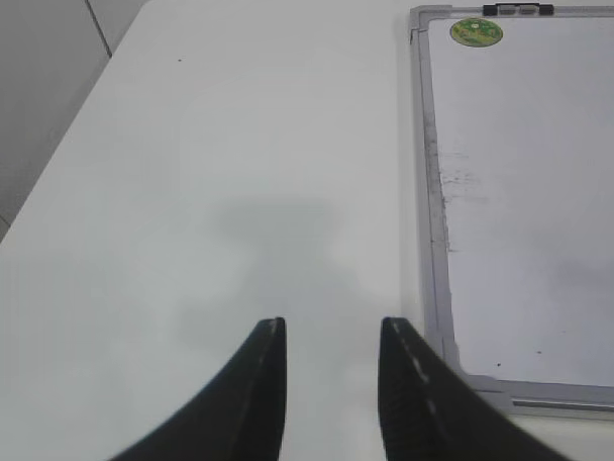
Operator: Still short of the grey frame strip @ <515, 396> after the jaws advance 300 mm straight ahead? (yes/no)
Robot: no
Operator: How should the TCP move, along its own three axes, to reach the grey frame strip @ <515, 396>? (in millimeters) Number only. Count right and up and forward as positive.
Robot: (+110, -126, +141)
